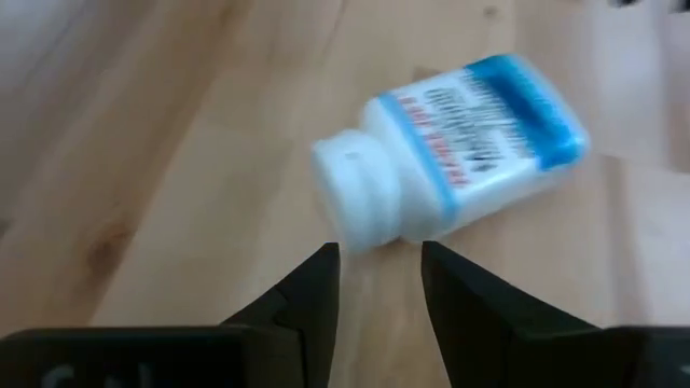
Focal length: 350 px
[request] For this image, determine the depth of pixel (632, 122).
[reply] ~16.3 cm.
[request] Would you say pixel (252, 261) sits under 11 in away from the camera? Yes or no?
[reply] Yes.
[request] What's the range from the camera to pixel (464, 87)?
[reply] ~11.5 cm.
